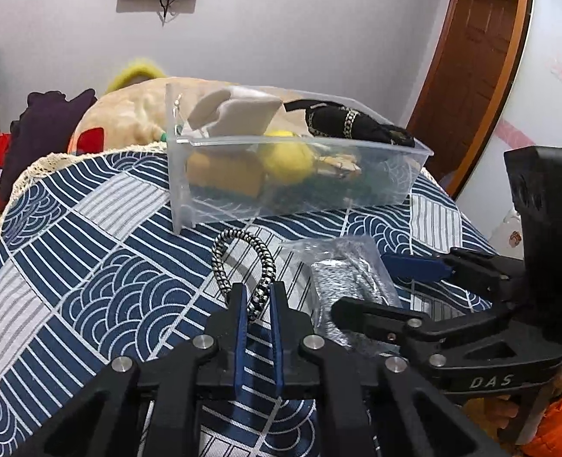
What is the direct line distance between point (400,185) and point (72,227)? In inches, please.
Roughly 12 inches.
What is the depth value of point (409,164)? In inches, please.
Roughly 9 inches.
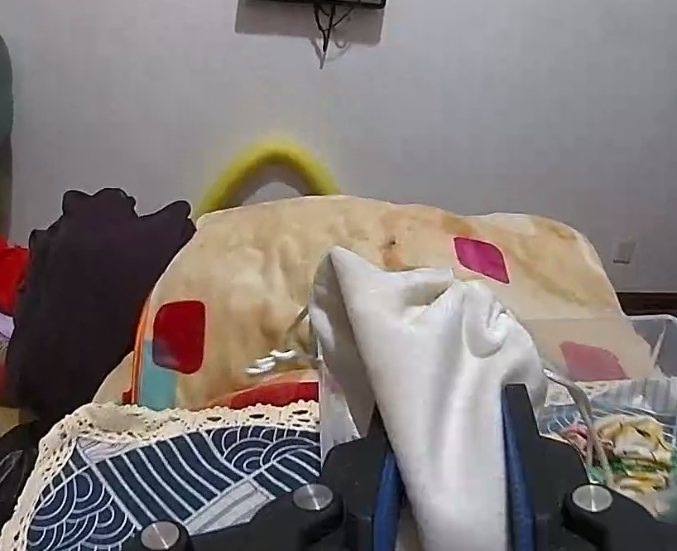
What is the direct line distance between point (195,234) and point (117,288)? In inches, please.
Roughly 6 inches.
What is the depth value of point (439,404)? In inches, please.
Roughly 4 inches.
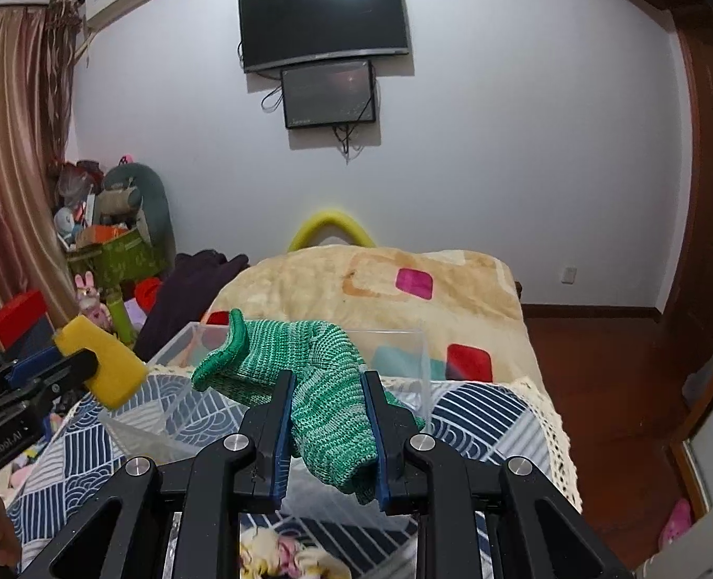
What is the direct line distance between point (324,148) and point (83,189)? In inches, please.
Roughly 56 inches.
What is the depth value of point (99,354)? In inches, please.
Roughly 6 inches.
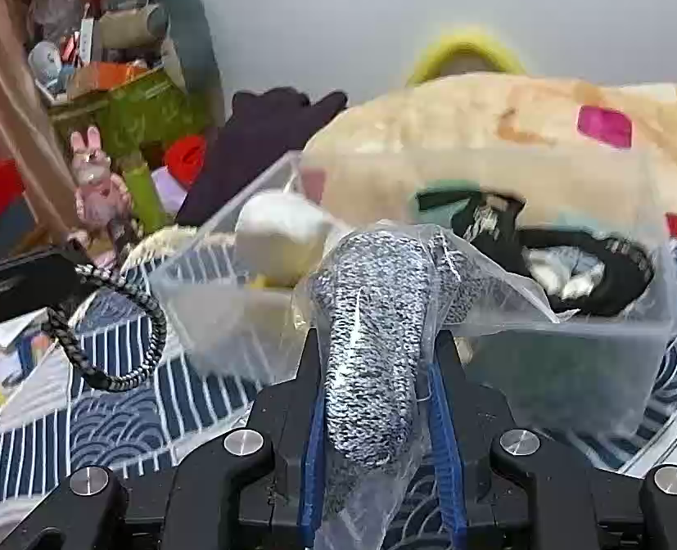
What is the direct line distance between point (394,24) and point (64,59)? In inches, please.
Roughly 49 inches.
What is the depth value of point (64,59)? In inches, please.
Roughly 63 inches.
